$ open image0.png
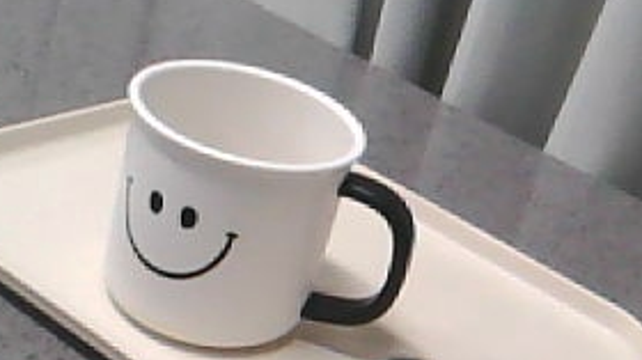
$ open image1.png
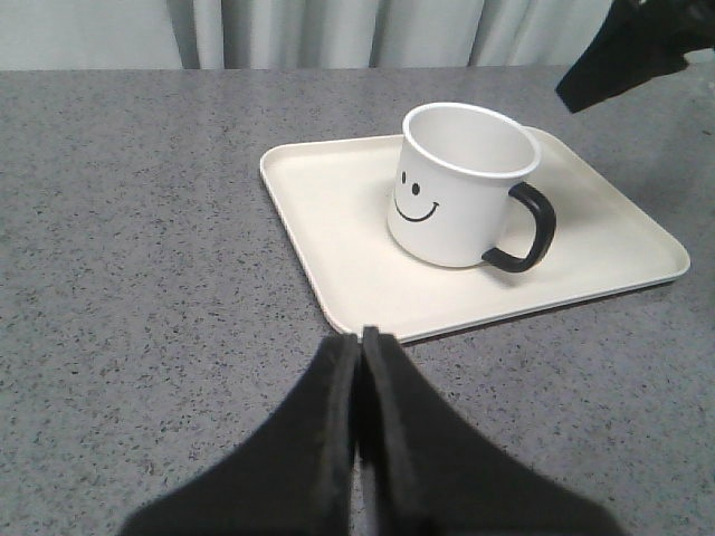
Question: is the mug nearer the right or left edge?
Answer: right

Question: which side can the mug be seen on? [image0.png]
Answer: left

